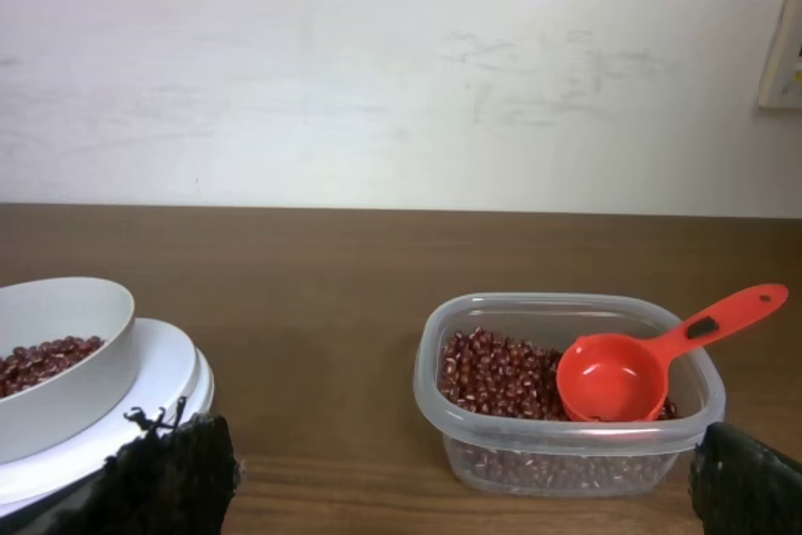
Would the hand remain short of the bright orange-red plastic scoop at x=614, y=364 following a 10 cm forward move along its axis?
yes
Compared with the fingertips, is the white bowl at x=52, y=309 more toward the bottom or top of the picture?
top
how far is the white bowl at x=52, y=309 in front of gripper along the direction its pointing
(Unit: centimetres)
19.5
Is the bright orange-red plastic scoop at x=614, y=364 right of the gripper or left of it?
right
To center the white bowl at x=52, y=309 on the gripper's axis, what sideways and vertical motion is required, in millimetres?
270 left, then 82 down
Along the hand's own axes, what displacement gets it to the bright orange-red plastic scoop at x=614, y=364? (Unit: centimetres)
8.5 right, then 10.2 down, then 16.6 forward
